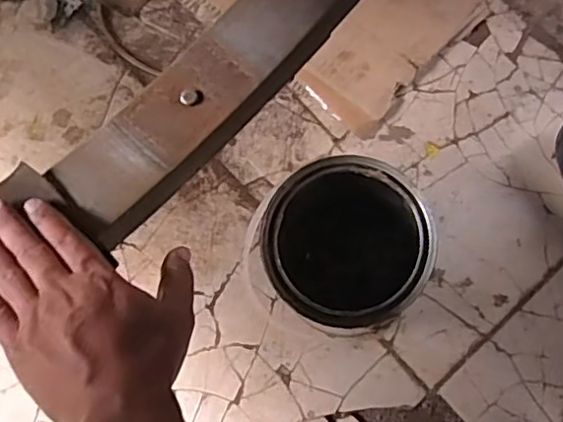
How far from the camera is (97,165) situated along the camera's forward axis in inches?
17.51

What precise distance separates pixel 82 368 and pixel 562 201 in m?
0.536

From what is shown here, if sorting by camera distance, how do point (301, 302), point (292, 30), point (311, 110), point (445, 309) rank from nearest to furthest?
1. point (292, 30)
2. point (301, 302)
3. point (445, 309)
4. point (311, 110)

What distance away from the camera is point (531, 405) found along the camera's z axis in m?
0.617

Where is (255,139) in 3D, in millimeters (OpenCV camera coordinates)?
(-30, -85, 723)

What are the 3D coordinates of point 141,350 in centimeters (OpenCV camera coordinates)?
(-8.2, 8.2, 36.5)

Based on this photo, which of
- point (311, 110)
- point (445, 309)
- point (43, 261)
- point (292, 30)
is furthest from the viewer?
point (311, 110)

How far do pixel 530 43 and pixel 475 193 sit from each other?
0.213m

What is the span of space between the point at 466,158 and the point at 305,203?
0.652ft

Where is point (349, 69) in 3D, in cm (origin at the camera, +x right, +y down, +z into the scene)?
(8.2, -17.0, 72.5)

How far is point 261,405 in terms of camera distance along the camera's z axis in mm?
654

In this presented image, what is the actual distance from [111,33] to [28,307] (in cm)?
47.6

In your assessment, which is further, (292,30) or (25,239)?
(292,30)

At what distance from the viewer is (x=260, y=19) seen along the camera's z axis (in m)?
0.468

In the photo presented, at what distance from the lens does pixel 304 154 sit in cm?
71.6

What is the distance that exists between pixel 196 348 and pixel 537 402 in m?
0.363

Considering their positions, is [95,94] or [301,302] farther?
[95,94]

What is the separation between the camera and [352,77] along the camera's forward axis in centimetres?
72.2

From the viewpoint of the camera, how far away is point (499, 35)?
738mm

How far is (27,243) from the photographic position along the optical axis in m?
0.398

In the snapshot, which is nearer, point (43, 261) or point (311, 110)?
point (43, 261)

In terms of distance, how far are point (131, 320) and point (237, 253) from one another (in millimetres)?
323

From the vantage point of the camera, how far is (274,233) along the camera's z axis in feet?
1.774
